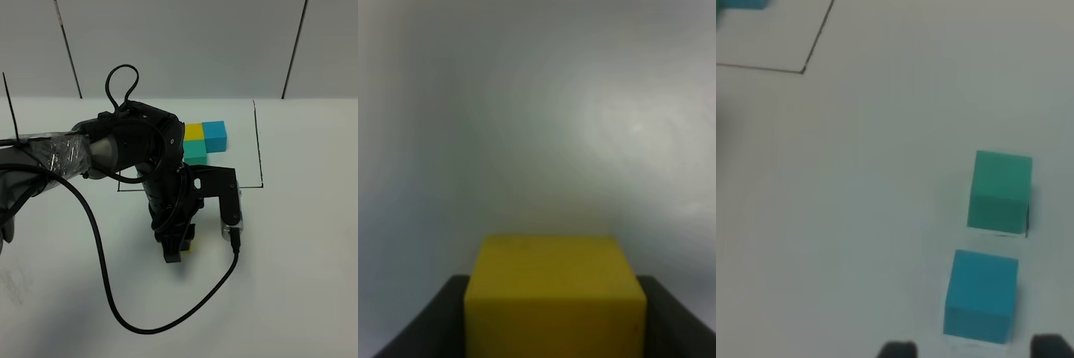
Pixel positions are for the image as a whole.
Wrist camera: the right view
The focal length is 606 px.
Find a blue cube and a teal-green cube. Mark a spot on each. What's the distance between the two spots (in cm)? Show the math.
Blue cube: pixel (980, 294), depth: about 36.4 cm
Teal-green cube: pixel (1000, 189), depth: about 41.4 cm
Gap in the image plane: about 6.7 cm
Depth gap = 41.4 - 36.4 = 5.0 cm
Total distance = sqrt(gap in the image plane^2 + depth gap^2) = sqrt(6.7^2 + 5.0^2) = 8.4 cm
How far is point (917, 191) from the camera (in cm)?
46.4
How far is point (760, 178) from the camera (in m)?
0.465
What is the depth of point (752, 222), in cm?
43.8
